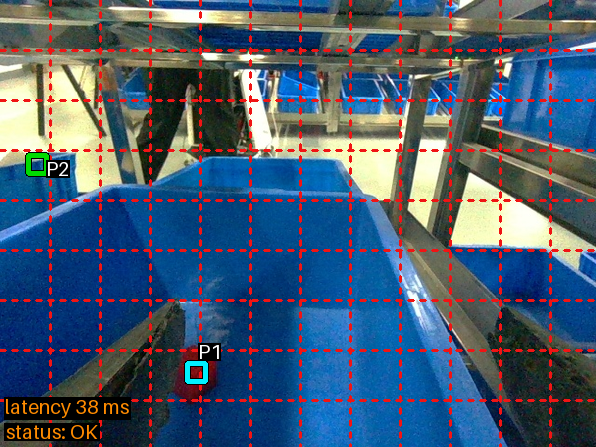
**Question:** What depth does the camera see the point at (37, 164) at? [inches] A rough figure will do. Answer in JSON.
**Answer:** {"result_in": 31}

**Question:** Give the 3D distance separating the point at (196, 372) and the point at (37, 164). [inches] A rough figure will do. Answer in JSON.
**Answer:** {"result_in": 27}

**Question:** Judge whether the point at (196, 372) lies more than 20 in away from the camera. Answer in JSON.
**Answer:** {"result": false}

